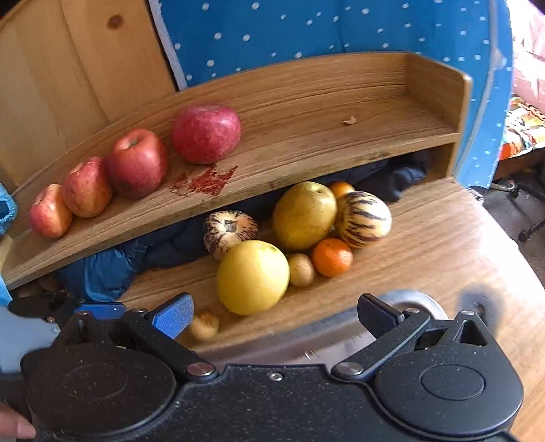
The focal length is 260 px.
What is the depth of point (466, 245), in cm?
20.5
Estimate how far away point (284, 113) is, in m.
0.27
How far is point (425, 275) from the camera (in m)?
0.20
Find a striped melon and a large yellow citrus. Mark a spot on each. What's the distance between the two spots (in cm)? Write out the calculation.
Striped melon: pixel (364, 217), depth ≈ 19.5 cm
Large yellow citrus: pixel (252, 278), depth ≈ 18.0 cm
Offset in the image plane ≈ 9.8 cm
Depth offset = 19.5 − 18.0 = 1.5 cm
Total distance = √(offset in the image plane² + depth offset²) = √(9.8² + 1.5²) = 9.9 cm
